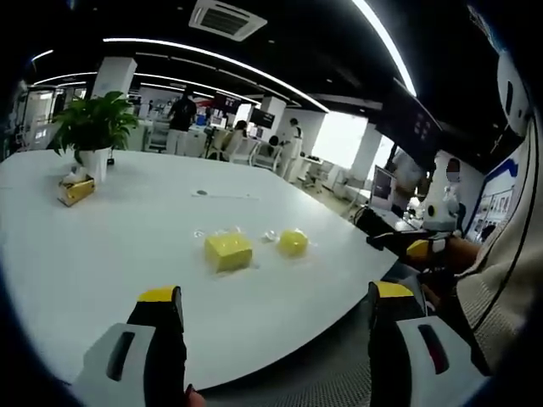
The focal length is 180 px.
Between pixel (330, 131) and pixel (257, 103), the one closer to the camera is pixel (330, 131).
In this image, the depth of pixel (249, 91) is roughly 6.2 meters.
Weighing pixel (333, 99) against pixel (252, 114) for camera distance, the nearer is pixel (252, 114).
Pixel (273, 272) lies at roughly 0.4 meters from the camera.
Along the camera's viewing axis, pixel (181, 274) is 0.3 meters out.
A string stretched from pixel (273, 272) to pixel (249, 91) would measure 7.6 meters.
The distance from pixel (181, 274) to pixel (330, 131) is 6.2 meters.
